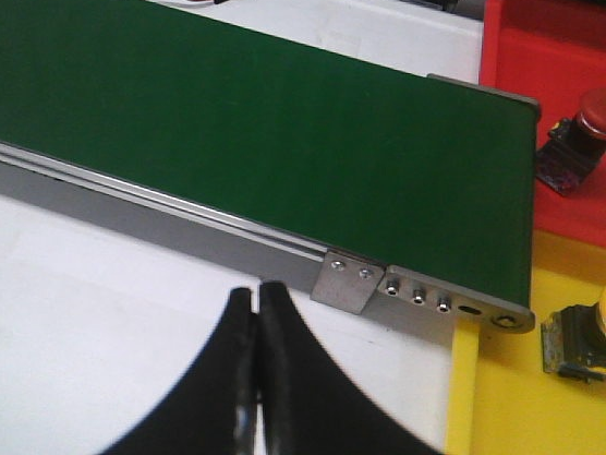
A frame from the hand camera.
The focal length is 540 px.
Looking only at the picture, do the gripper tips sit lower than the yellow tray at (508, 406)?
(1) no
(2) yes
(1)

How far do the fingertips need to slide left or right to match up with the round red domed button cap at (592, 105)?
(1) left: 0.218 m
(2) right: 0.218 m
(2)

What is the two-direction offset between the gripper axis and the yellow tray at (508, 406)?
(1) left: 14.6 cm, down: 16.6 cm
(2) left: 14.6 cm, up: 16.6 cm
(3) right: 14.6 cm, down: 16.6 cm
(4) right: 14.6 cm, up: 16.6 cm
(3)

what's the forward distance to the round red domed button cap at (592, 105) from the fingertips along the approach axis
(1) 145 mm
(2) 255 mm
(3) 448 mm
(2)

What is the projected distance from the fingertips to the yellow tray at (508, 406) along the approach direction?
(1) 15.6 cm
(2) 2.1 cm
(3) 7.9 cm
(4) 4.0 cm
(1)

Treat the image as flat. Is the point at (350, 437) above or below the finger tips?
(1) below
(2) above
(1)

